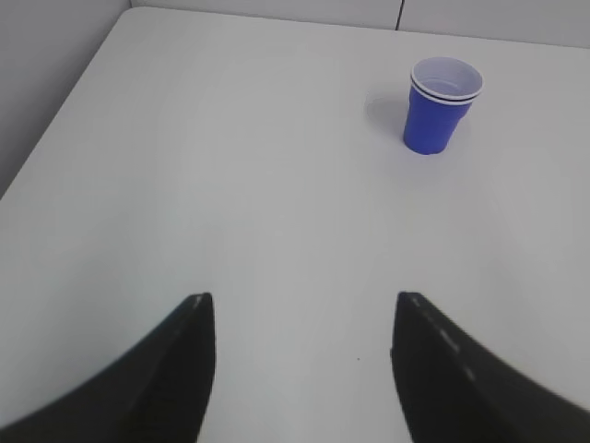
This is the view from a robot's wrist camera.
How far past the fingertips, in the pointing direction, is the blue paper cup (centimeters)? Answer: 36.2cm.
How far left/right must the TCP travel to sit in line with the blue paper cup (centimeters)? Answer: Right: 13.8cm.
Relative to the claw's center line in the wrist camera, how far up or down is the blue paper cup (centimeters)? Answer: Up: 0.5cm.
